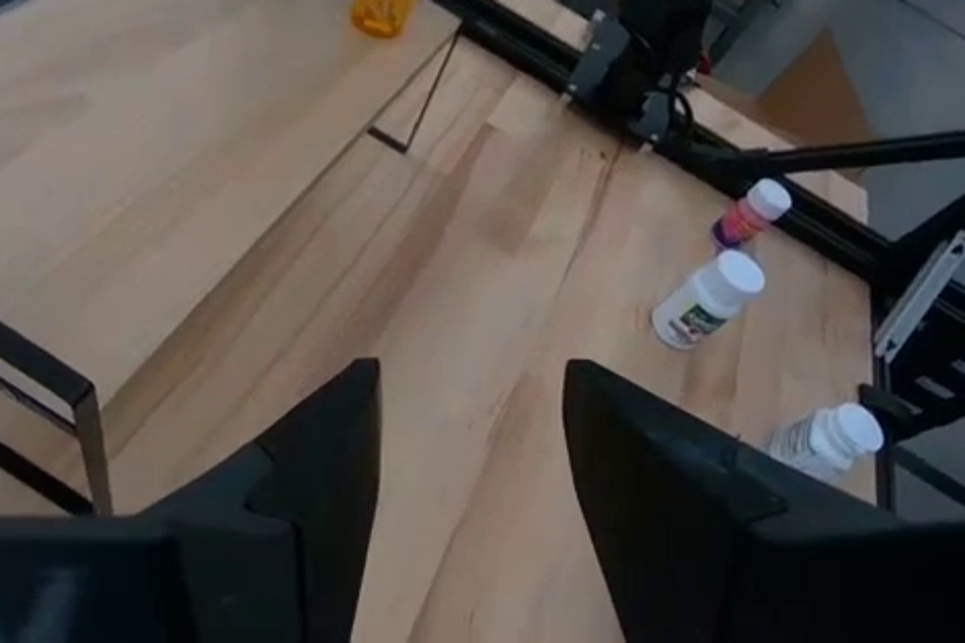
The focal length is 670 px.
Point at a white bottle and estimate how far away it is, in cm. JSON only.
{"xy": [725, 284], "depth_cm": 53.9}
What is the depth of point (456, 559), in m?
0.434
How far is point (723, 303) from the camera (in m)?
0.548
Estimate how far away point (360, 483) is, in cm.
8.5
